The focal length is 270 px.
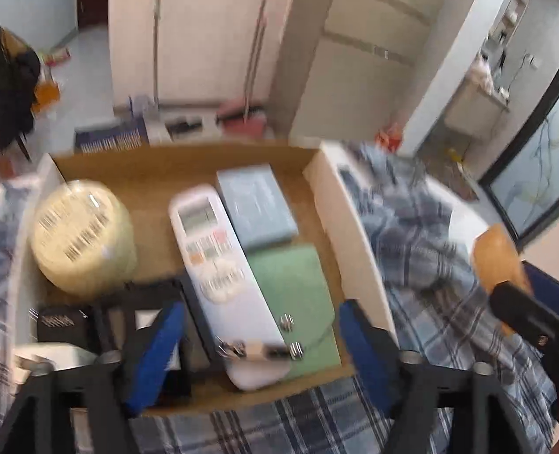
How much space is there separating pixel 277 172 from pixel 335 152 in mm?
115

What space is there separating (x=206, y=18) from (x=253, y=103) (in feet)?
2.038

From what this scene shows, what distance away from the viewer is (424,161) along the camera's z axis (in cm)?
188.8

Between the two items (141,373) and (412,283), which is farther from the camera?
(412,283)

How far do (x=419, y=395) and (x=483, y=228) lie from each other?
405 mm

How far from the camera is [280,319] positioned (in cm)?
17.6

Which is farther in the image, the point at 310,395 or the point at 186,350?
the point at 310,395

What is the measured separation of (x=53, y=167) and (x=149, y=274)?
123 millimetres

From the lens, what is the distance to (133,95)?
4.173ft

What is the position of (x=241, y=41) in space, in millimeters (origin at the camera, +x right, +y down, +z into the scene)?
(-186, -997, 1192)

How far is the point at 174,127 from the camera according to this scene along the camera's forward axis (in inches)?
53.34

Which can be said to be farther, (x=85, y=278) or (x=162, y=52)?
(x=162, y=52)

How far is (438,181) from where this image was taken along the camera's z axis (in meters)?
1.794

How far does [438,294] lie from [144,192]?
0.928 feet

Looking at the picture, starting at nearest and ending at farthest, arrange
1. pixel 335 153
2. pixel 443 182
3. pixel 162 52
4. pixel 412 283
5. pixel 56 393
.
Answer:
pixel 56 393, pixel 412 283, pixel 335 153, pixel 162 52, pixel 443 182

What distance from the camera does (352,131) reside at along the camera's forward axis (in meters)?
1.346

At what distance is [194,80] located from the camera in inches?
51.90

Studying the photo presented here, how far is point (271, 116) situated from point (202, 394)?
155.9cm

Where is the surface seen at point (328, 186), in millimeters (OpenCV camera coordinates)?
(41, -34, 226)

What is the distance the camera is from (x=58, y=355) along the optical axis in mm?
89

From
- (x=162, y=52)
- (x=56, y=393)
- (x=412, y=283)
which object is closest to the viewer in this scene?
(x=56, y=393)

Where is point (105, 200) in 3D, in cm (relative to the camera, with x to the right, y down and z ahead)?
(-10.7, -1.7, 14.2)

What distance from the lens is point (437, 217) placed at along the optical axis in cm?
25.7
